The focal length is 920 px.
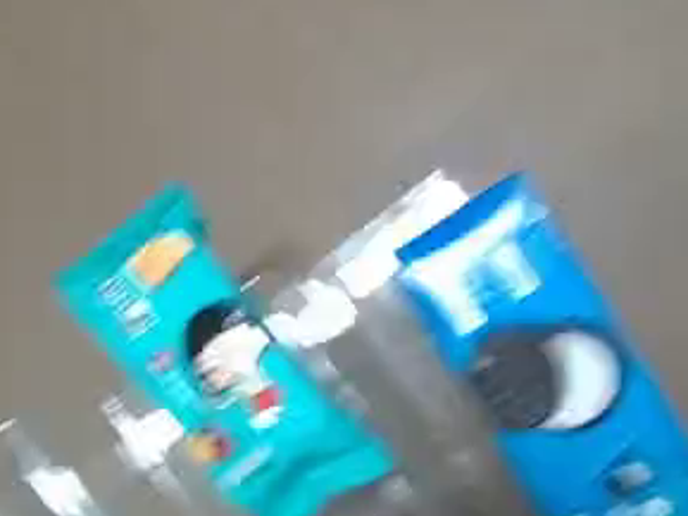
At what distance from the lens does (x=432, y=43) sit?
0.439 metres

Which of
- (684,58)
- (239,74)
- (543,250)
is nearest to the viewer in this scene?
(543,250)

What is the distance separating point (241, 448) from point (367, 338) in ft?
0.438

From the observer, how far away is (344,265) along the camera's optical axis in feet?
1.434

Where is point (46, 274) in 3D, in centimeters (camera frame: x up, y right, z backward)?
(-0.9, -14.1, -45.8)

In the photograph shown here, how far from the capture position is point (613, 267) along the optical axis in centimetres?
41.8

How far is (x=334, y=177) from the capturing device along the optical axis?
0.441 meters

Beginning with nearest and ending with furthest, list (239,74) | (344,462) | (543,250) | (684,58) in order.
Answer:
(344,462), (543,250), (684,58), (239,74)

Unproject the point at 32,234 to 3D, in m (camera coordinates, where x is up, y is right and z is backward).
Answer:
(0.010, -0.148, -0.460)

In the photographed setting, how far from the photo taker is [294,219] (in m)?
0.442

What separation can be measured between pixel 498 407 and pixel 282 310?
13.6cm

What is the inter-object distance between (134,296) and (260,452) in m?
0.069

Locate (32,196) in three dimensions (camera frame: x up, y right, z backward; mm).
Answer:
(28, -148, -462)

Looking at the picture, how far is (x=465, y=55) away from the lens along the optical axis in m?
0.436

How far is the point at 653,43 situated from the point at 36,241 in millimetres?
306

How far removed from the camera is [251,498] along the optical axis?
312 mm

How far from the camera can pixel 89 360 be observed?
1.482ft

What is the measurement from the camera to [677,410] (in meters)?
0.409

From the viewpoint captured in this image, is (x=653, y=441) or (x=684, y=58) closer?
(x=653, y=441)

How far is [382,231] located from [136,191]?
119 millimetres

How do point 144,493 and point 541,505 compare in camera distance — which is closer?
point 541,505

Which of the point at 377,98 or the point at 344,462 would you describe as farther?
the point at 377,98

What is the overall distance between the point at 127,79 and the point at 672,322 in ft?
0.923
